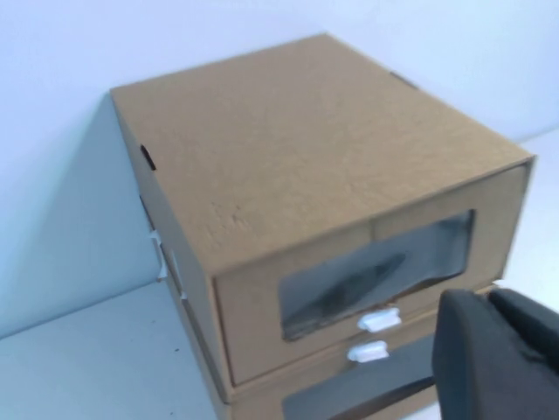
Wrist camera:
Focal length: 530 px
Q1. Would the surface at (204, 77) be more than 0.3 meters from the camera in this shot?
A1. Yep.

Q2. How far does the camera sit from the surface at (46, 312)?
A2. 59.2 centimeters.

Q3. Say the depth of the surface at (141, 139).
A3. 42.9 centimeters.

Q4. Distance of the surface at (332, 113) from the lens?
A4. 44.0 centimeters.

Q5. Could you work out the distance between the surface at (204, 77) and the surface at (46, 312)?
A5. 31.6 centimeters.

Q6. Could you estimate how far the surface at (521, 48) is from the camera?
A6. 69.7 centimeters.

